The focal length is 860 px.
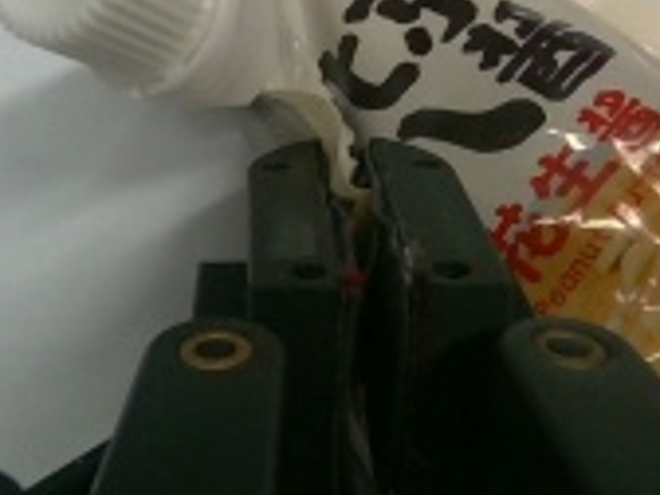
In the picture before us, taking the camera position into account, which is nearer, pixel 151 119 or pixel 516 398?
pixel 516 398

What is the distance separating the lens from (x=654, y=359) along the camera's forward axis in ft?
0.289

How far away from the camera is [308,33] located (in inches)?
4.31

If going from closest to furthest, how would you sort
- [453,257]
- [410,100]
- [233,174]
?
1. [453,257]
2. [410,100]
3. [233,174]

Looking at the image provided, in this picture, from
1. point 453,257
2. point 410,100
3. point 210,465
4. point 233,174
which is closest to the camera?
point 210,465

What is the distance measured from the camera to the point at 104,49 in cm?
8.0

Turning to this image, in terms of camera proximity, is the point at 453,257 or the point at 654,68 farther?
the point at 654,68

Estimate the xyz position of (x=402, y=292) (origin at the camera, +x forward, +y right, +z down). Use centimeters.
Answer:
(7.5, 0.6, 0.4)

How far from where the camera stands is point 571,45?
0.111 meters

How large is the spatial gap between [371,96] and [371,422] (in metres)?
0.037

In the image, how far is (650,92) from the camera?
107 mm

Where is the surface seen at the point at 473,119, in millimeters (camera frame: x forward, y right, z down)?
(106, 17, -16)

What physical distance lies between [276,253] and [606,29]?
5.6 cm

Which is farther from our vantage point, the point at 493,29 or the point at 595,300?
the point at 493,29

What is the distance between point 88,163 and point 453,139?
0.054 m

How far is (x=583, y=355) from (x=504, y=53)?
0.170 ft

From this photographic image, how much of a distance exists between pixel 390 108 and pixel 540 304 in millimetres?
28

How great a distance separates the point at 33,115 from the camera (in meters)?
0.125

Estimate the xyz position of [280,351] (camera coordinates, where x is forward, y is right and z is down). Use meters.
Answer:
(0.068, -0.004, 0.008)

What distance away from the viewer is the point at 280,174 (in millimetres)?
93

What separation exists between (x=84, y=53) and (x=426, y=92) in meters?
0.044

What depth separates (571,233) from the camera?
0.098 meters

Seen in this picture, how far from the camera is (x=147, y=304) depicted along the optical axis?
114 millimetres
